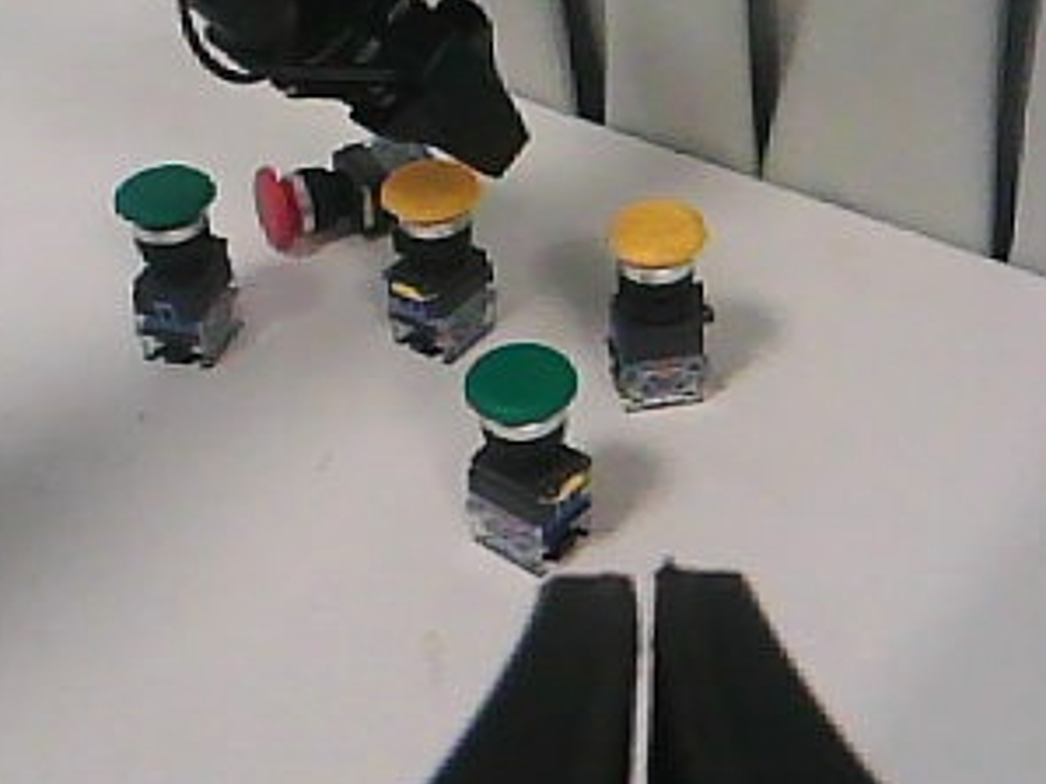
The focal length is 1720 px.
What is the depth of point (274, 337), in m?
0.71
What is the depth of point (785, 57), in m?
0.77
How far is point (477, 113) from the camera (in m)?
0.60
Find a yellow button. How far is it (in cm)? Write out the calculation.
Location: (659, 232)
Edges: (610, 234), (704, 234)
Apparent span = 704 - 610 = 94 px
Physical span: about 3.5 cm
Depth = focal length * physical span / apparent span = 1720 * 3.5 / 94 = 64.0 cm
